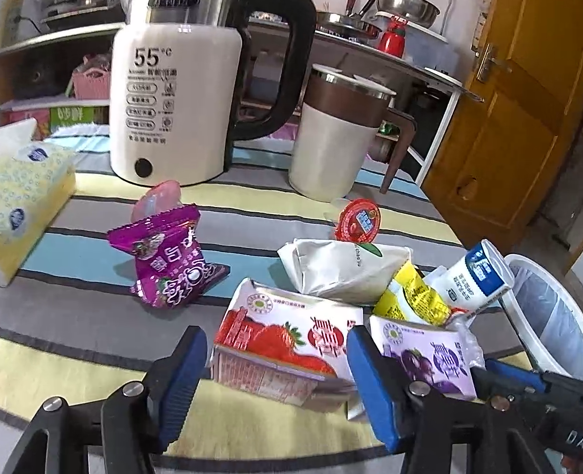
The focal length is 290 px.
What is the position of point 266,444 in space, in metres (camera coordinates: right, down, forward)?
(-0.011, 0.103, 0.119)

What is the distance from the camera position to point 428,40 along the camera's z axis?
881 millimetres

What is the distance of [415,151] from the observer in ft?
3.549

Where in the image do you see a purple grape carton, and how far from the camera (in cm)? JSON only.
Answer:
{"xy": [430, 360], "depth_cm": 14.2}

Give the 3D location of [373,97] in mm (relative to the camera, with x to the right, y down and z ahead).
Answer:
(79, -134, 249)

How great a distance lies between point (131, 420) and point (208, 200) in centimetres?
23.3

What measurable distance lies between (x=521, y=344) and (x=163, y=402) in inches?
12.56

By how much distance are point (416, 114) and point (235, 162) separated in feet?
3.630

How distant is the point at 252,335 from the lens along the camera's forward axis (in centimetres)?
13.2

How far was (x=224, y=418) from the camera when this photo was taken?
12.5cm

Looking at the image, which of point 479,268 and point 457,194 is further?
point 457,194

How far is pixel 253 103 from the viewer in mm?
1089

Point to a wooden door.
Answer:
[520, 112]

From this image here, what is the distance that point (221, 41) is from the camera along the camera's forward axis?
8.41 inches

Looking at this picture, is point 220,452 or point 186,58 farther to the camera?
point 186,58

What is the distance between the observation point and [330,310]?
0.511ft

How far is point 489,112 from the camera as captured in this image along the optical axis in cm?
94.9

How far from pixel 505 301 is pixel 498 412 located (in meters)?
0.287

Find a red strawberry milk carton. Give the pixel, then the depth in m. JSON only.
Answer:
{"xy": [282, 345], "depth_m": 0.132}

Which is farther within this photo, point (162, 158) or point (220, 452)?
point (162, 158)

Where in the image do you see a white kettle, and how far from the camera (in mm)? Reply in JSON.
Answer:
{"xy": [178, 98], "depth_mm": 223}

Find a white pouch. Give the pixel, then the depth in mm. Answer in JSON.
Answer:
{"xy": [339, 269], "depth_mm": 184}

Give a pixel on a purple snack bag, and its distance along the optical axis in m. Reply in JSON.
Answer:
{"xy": [168, 260], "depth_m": 0.160}
